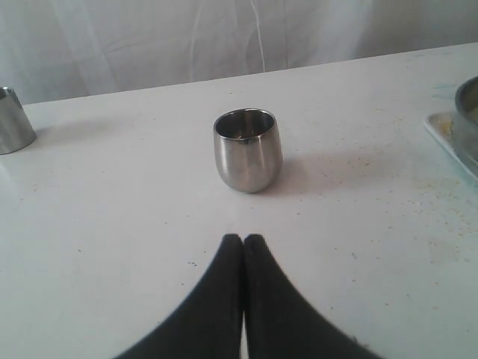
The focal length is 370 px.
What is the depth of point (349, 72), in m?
0.658
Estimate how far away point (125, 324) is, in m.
0.281
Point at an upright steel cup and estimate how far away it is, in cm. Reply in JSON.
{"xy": [248, 149], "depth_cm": 36.1}
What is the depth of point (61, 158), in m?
0.519
